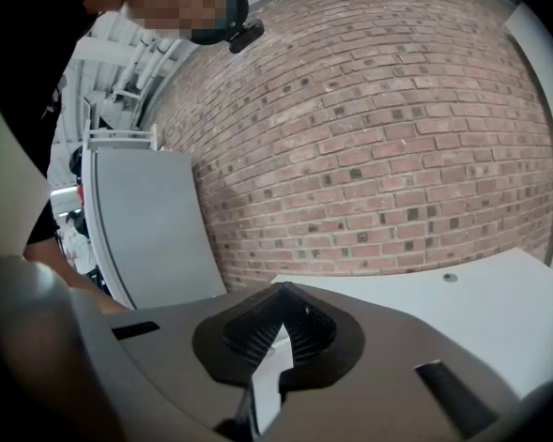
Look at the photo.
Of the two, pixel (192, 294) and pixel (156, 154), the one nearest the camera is pixel (156, 154).
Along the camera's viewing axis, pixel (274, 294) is 9 cm out.
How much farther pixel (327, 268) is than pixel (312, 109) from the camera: 14 cm.
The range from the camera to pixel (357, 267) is 51 cm.
